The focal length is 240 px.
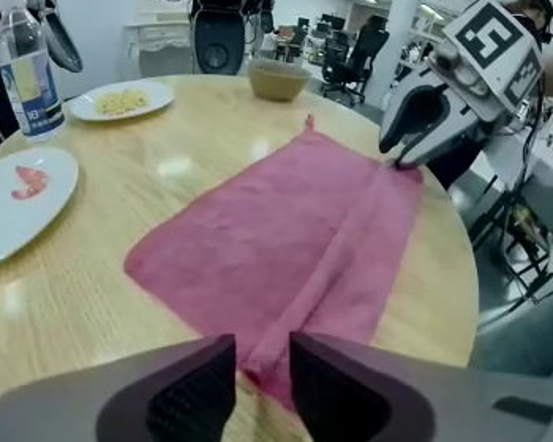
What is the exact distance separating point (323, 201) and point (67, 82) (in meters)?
2.952

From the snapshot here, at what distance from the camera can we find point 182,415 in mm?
61

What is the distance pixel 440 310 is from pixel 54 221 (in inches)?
12.29

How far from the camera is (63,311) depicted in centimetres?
10.7

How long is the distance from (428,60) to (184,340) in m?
0.348

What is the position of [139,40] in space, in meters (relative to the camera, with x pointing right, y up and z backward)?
(-1.176, 1.595, -1.585)

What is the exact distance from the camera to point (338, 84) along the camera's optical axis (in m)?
3.082

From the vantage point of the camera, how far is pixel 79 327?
10.5 centimetres

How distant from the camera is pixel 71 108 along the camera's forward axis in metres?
0.252

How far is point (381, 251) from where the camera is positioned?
190mm

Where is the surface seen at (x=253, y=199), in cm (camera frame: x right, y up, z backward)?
(-2.0, 1.8, -20.3)

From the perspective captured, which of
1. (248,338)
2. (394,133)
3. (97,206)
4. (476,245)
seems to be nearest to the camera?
(248,338)

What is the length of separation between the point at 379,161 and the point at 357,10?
5367 millimetres

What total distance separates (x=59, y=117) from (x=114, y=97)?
97 millimetres

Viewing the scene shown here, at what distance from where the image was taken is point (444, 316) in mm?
159

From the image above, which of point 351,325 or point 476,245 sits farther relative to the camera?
point 476,245

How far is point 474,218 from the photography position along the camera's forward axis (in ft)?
5.201

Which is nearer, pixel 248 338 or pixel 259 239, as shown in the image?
pixel 248 338

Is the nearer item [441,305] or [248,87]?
[441,305]

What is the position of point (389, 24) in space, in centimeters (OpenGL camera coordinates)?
(143.9, 243.8, -231.4)

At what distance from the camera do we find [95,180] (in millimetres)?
182

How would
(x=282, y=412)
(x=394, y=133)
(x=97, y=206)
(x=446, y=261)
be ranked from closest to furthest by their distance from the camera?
(x=282, y=412) < (x=97, y=206) < (x=446, y=261) < (x=394, y=133)

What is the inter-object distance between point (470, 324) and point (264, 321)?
0.169 metres
